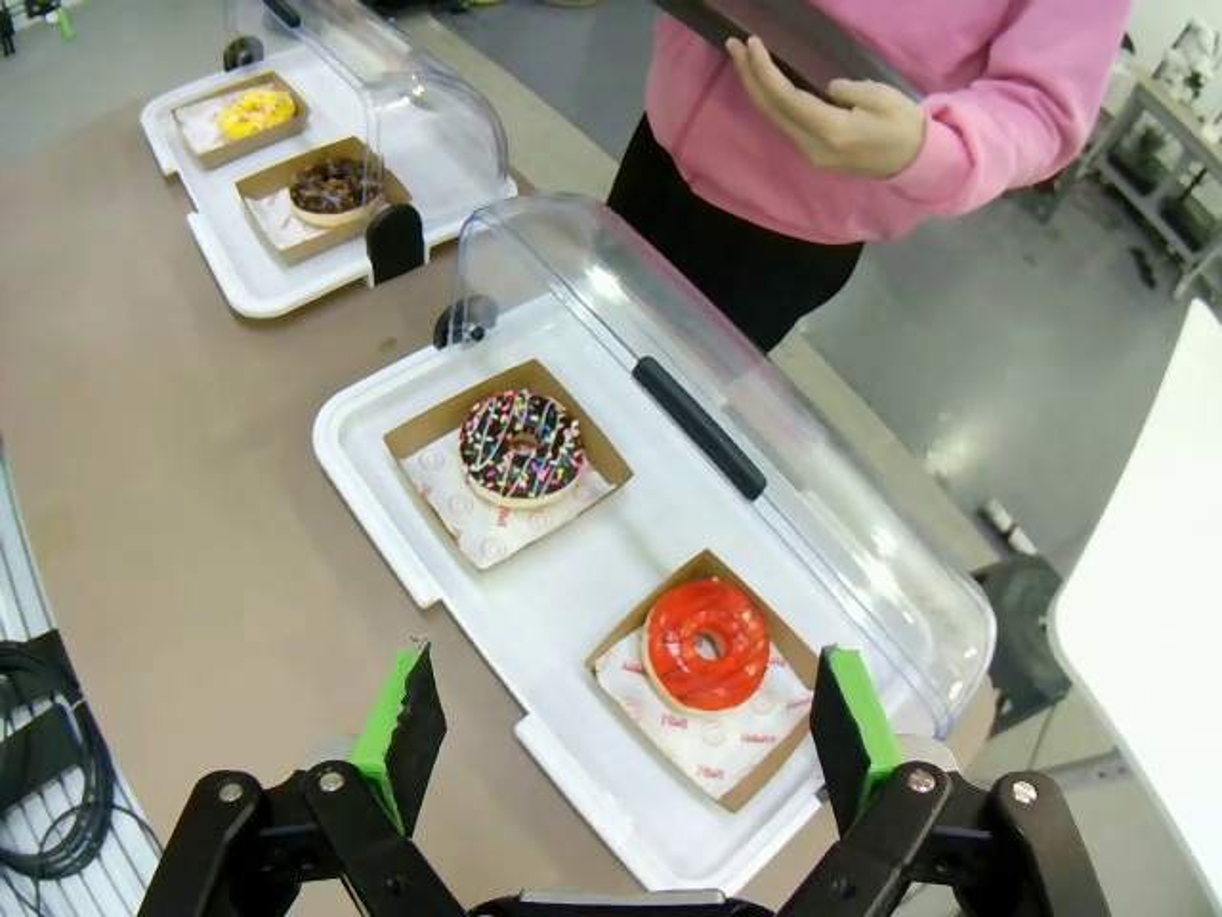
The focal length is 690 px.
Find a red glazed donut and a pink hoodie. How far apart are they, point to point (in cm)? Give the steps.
Red glazed donut: at (707, 610), depth ~ 47.1 cm
Pink hoodie: at (1012, 71), depth ~ 43.7 cm
Offset across the image ~ 50.6 cm
Depth offset = 47.1 - 43.7 = 3.4 cm
Total distance = sqrt(offset across the image**2 + depth offset**2) = sqrt(50.6**2 + 3.4**2) = 50.7 cm
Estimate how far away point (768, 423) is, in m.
0.356
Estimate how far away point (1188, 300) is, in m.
3.199
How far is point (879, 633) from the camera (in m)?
0.328
